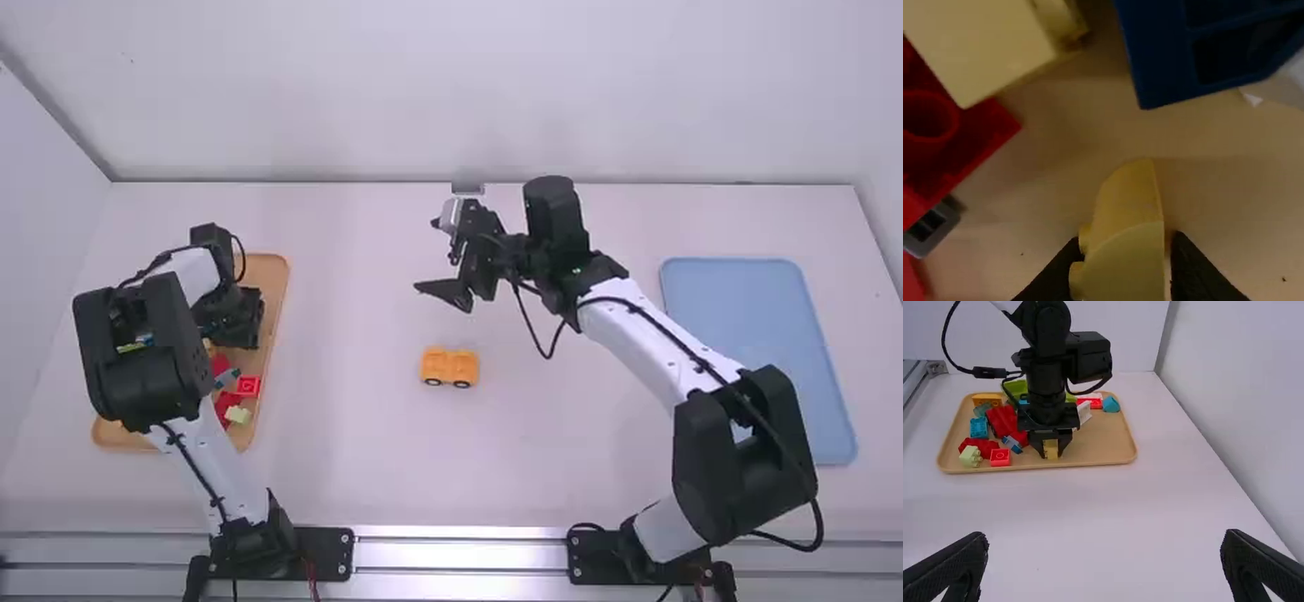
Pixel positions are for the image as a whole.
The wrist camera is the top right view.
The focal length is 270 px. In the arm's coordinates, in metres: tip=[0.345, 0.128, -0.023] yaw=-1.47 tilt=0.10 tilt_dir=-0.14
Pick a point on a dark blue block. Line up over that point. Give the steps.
Dark blue block: pixel (1164, 54)
Spot straight below the gripper: (1126, 248)
Gap right in the image: about 0.006 m
Gap up in the image: about 0.065 m
Image right, in the arm's axes = (cos(yaw), sin(yaw)) = (cos(-1.47), sin(-1.47)) = (0.101, -0.995)
Image up, in the arm's axes = (-sin(yaw), cos(yaw)) = (0.995, 0.101)
Move = gap right * image right + gap up * image up = 0.006 * (0.101, -0.995) + 0.065 * (0.995, 0.101) = (0.065, 0.001) m
Target = tip + move = (0.345, 0.128) + (0.065, 0.001) = (0.410, 0.129) m
Distance to move = sqrt(0.065^2 + 0.001^2) = 0.065 m
Lined up before moving (within 0.02 m)? 0.065 >= 0.02, so no
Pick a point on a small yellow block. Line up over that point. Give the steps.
Small yellow block: pixel (1126, 265)
Spot straight below the gripper: (1126, 248)
Gap right in the image: about 0.000 m
Gap up in the image: about 0.017 m, after correcting for the viewing angle (in raw pixels, the point is below the landing spot)
Image right, in the arm's axes = (cos(yaw), sin(yaw)) = (cos(-1.47), sin(-1.47)) = (0.101, -0.995)
Image up, in the arm's axes = (-sin(yaw), cos(yaw)) = (0.995, 0.101)
Move = gap right * image right + gap up * image up = 0.000 * (0.101, -0.995) + 0.017 * (0.995, 0.101) = (0.017, 0.002) m
Target = tip + move = (0.345, 0.128) + (0.017, 0.002) = (0.362, 0.130) m
Distance to move = sqrt(0.017^2 + 0.002^2) = 0.017 m
Lined up before moving (within 0.02 m)? 0.017 < 0.02, so yes
